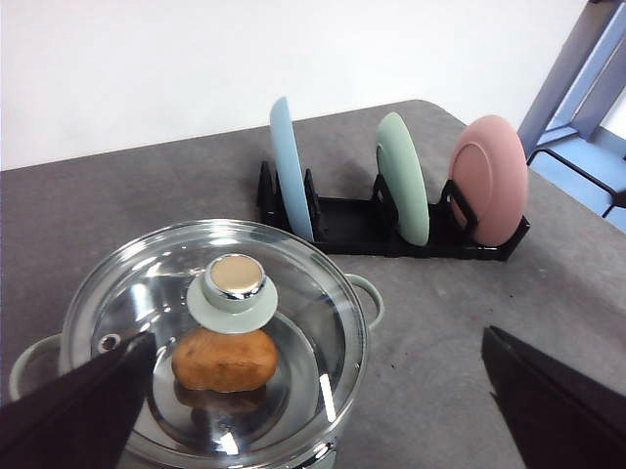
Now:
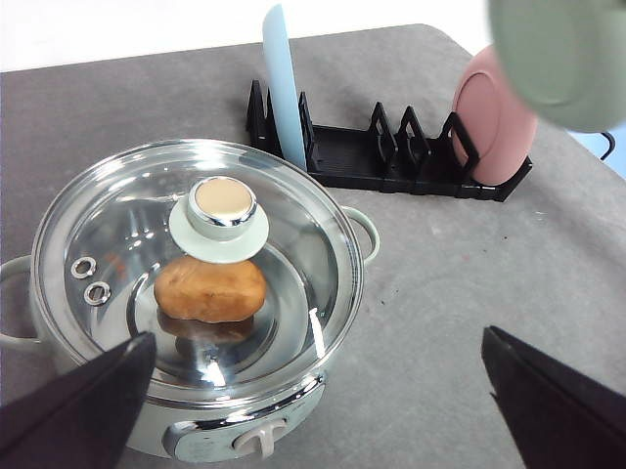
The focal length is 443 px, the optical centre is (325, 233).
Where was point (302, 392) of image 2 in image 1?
[314, 458]
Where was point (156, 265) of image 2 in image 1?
[173, 338]
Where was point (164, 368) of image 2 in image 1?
[180, 439]
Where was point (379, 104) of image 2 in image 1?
[379, 174]
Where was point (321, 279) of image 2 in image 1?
[330, 345]
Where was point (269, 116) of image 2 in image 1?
[277, 193]
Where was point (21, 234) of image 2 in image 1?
[48, 313]
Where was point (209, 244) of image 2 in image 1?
[223, 316]
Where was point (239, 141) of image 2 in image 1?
[250, 217]
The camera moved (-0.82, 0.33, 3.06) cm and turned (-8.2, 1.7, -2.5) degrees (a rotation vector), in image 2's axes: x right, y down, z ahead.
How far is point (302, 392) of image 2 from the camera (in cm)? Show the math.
Match in image 1: (314, 458)
Lens distortion: small
With the camera's turn undone = (314, 458) rotated by (8.2, -1.7, 2.5) degrees = (294, 383)
Shift in y = 383 − 392 = -9 px, too small to triangulate
Depth ≈ 31.6 cm
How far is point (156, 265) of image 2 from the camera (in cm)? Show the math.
Match in image 1: (173, 338)
Lens distortion: small
With the camera's turn undone = (173, 338) rotated by (8.2, -1.7, 2.5) degrees = (159, 267)
Shift in x = 159 − 156 = 3 px, too small to triangulate
Depth ≈ 43.0 cm
